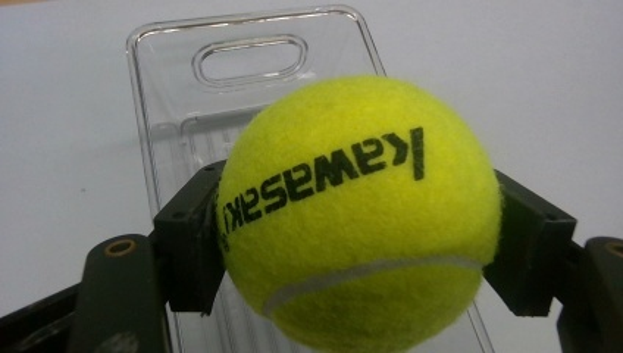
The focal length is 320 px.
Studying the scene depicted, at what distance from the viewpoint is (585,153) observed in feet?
0.784

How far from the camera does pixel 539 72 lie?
0.258 meters

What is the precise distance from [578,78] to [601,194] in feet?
0.329

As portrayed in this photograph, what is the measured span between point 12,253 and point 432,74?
11.46 inches

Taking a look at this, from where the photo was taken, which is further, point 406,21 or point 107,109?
point 406,21

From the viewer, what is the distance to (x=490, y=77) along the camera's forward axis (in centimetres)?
24.9

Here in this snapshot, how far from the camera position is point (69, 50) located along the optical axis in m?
0.213

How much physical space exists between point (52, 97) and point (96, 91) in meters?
0.026

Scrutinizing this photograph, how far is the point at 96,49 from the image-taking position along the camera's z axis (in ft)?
0.708

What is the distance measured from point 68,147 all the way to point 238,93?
0.109 m

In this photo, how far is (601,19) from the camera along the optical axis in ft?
0.940

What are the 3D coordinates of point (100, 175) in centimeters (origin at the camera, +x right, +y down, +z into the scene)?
(-12.7, -0.1, 19.0)

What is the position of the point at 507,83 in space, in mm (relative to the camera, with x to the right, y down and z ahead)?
(155, -74, 250)

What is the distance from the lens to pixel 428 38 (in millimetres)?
253

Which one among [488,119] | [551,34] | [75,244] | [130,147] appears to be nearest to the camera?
[75,244]

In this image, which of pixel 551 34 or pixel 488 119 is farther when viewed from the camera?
pixel 551 34

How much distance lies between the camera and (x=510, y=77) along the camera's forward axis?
9.93 inches

